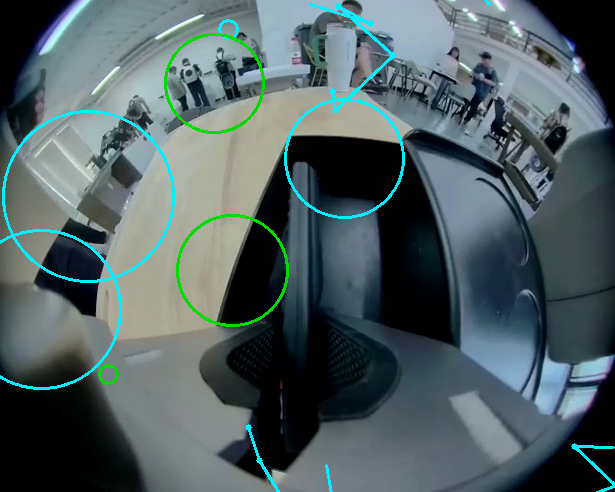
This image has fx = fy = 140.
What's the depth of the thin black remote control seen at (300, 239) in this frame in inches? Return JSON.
{"result_in": 3.8}
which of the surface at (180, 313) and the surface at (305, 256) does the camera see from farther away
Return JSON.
{"result": "surface at (180, 313)"}
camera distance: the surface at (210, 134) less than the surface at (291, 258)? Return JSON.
{"result": false}
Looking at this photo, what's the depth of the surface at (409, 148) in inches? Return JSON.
{"result_in": 4.0}
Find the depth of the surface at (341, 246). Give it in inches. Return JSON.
{"result_in": 5.6}
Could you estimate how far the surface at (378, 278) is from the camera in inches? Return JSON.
{"result_in": 5.4}
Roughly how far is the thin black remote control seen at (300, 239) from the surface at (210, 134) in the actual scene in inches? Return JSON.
{"result_in": 15.9}
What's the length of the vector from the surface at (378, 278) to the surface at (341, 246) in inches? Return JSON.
{"result_in": 2.0}
